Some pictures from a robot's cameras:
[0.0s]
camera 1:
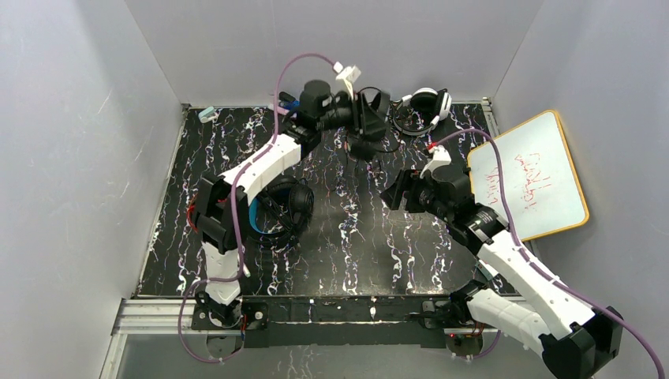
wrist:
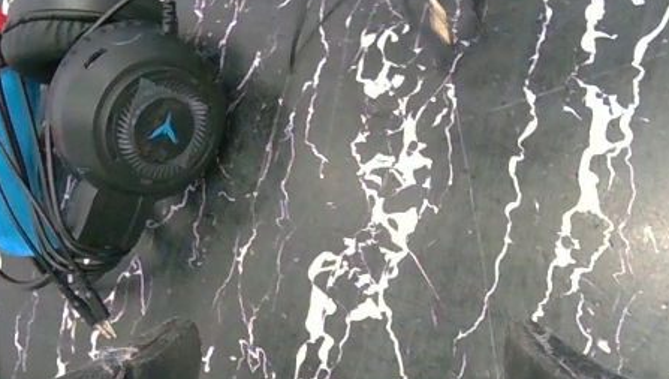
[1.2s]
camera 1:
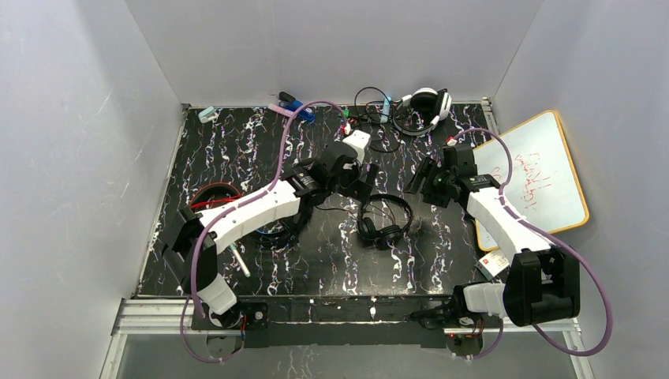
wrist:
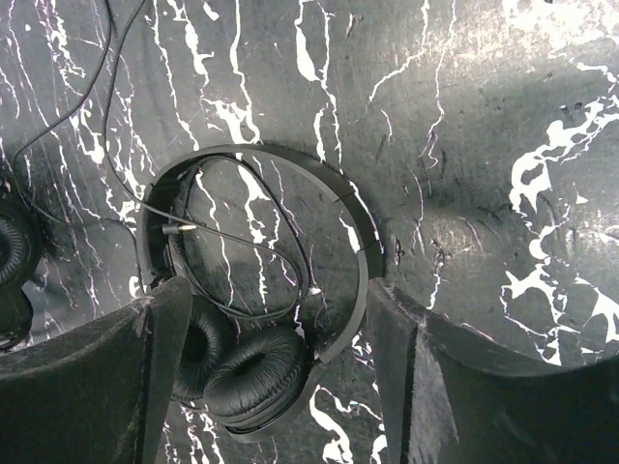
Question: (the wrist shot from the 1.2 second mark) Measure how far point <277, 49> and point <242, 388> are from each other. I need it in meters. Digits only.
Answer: 0.185

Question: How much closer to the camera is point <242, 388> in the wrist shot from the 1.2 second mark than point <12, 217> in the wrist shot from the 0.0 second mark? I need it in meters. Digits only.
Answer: 0.168

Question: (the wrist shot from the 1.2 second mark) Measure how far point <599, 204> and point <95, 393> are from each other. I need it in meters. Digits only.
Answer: 0.203

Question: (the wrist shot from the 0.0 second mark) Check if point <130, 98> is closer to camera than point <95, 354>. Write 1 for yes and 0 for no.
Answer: 1

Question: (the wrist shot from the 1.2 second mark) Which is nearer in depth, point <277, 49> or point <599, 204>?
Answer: point <599, 204>

